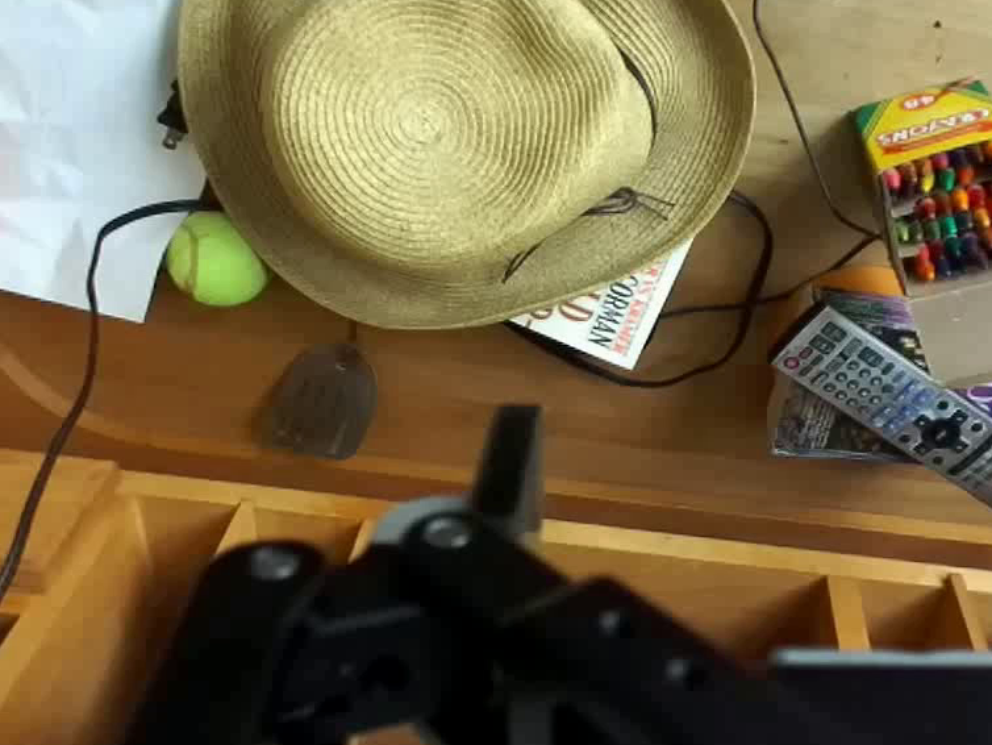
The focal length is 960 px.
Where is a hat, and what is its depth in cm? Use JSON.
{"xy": [466, 67], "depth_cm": 47.7}
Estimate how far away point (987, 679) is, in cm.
9.4
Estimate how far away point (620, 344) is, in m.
0.615
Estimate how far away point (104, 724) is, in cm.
53.4
